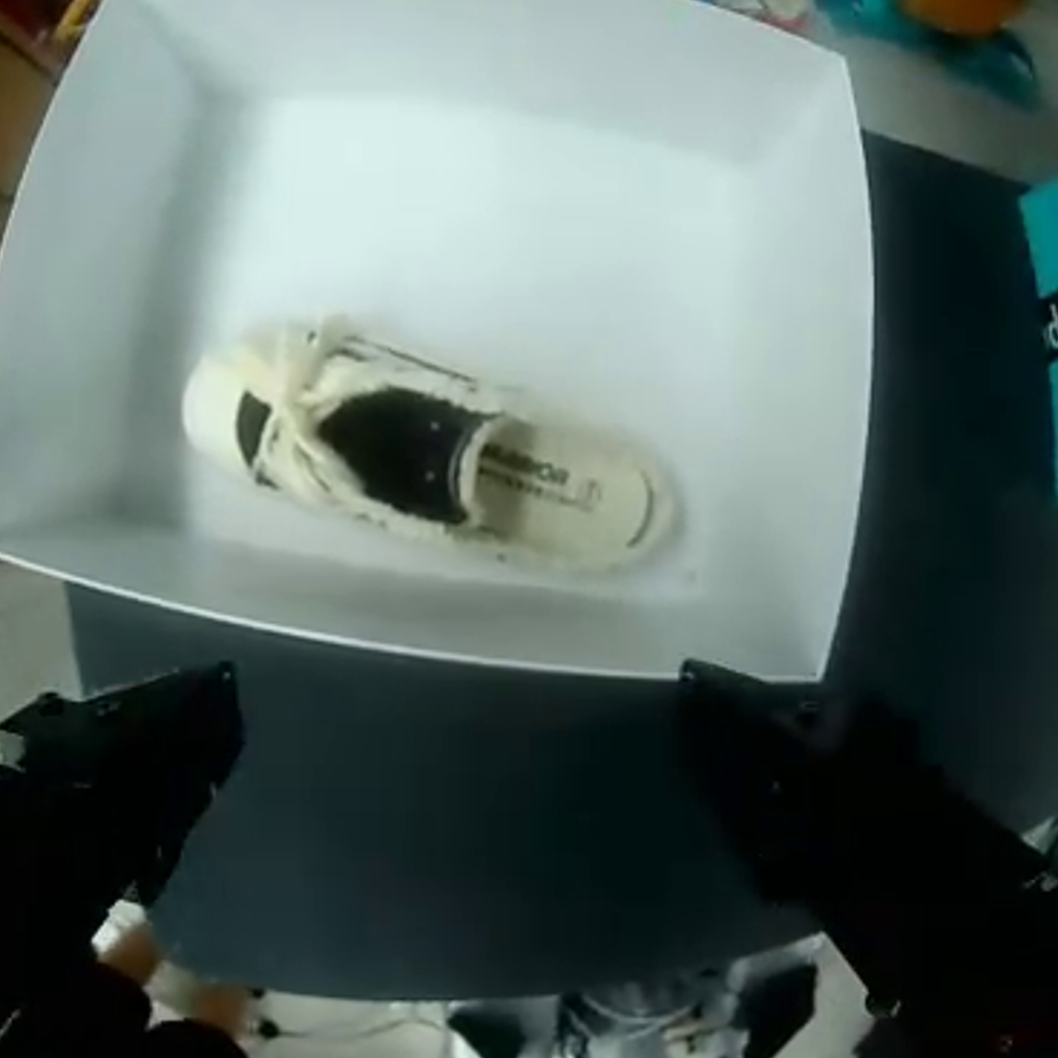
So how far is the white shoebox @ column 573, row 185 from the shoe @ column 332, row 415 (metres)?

0.207 metres

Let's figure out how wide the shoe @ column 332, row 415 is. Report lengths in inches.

3.0 inches

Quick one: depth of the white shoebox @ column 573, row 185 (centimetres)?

33.9 centimetres

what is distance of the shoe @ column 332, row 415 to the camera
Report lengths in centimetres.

27.2 centimetres

